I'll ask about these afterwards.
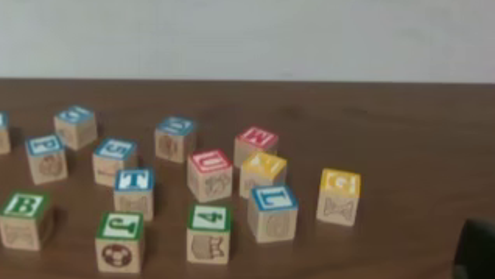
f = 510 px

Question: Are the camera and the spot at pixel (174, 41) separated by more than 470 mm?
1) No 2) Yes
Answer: 2)

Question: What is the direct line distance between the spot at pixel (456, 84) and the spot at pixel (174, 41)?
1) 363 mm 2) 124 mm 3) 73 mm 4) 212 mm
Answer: 1)

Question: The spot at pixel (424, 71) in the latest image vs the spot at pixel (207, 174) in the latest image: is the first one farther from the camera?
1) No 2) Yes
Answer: 2)

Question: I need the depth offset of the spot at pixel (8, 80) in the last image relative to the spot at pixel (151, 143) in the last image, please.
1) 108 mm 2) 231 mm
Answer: 1)

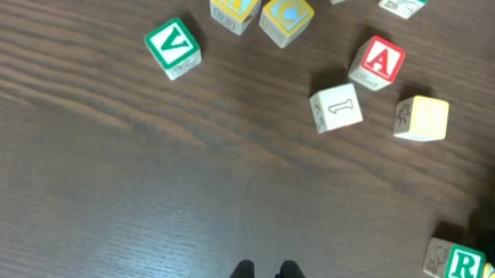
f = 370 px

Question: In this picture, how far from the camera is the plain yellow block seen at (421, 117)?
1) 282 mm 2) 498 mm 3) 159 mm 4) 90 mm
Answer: 1)

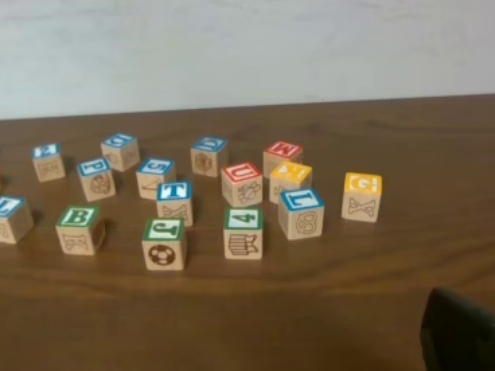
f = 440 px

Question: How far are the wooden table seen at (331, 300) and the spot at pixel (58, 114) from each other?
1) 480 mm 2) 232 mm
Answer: 1)

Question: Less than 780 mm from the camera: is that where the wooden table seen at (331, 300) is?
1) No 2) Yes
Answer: 2)

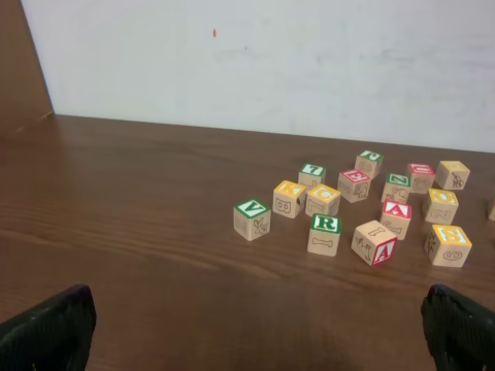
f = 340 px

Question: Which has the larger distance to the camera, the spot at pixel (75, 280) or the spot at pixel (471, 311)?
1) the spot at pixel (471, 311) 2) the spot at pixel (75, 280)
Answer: 2)

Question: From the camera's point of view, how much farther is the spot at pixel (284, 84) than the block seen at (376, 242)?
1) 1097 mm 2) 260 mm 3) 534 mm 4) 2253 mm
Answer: 2)

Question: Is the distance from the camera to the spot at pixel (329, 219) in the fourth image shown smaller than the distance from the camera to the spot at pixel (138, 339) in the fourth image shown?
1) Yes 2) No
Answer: 2)

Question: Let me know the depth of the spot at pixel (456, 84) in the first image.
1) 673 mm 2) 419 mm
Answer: 1)

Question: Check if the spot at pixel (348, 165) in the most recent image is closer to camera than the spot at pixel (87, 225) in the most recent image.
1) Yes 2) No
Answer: 2)

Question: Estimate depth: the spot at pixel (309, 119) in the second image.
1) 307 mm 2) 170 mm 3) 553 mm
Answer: 1)

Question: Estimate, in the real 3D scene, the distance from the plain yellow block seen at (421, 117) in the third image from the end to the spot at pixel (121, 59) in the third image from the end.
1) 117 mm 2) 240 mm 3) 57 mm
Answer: 2)

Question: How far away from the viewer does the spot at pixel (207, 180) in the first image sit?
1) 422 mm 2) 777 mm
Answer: 1)

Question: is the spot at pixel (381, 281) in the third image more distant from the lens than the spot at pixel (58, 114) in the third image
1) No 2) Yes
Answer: 1)

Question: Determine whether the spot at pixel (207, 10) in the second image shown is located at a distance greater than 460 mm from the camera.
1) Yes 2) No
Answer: 2)

